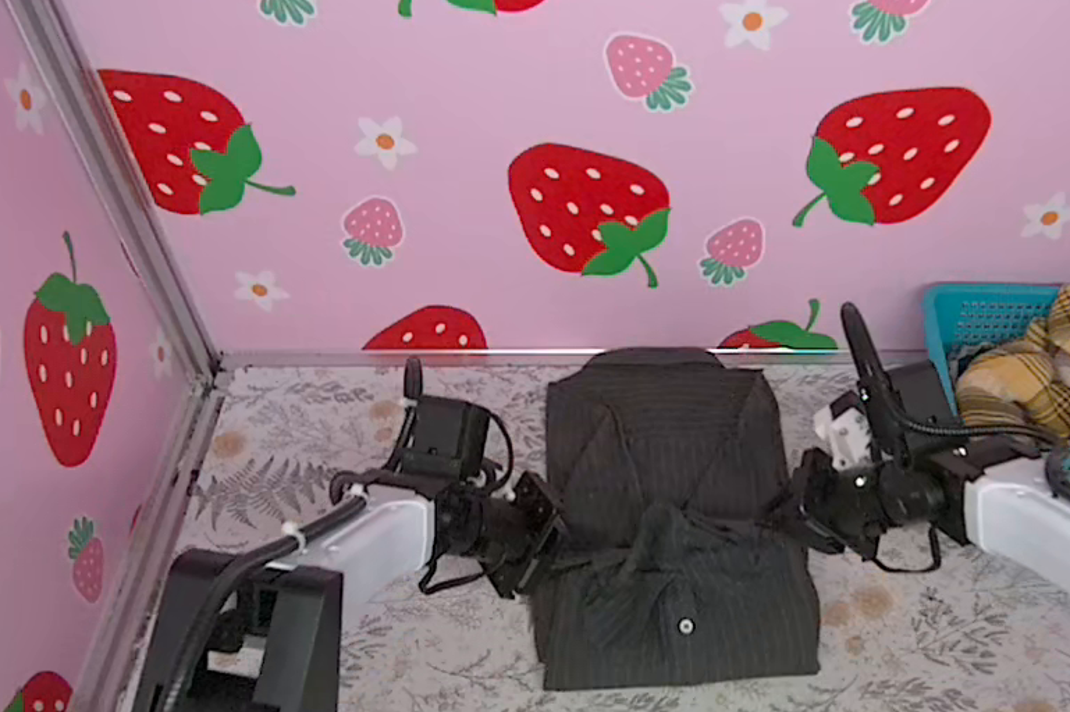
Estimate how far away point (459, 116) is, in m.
1.032
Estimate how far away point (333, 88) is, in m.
1.001
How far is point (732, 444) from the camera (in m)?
1.131
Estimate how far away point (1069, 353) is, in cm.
110.7
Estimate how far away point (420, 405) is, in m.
0.826
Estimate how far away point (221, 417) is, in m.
1.184
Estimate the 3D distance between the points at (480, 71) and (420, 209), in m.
0.179
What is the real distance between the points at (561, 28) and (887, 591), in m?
0.632
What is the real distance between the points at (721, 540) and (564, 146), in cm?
44.7
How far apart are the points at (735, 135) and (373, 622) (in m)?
0.618
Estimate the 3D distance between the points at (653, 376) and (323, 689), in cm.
69.6
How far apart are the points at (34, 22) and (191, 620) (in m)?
0.665
